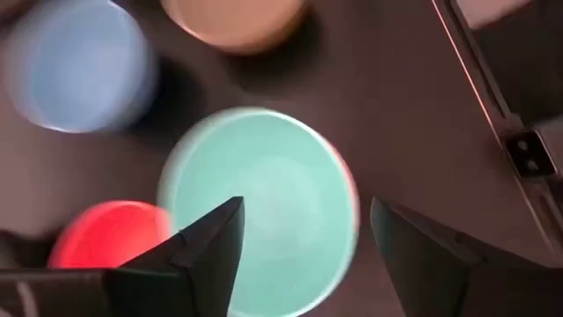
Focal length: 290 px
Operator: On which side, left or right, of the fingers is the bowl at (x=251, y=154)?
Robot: Confirmed: left.
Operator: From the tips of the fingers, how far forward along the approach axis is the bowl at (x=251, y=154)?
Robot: Approx. 107 mm.
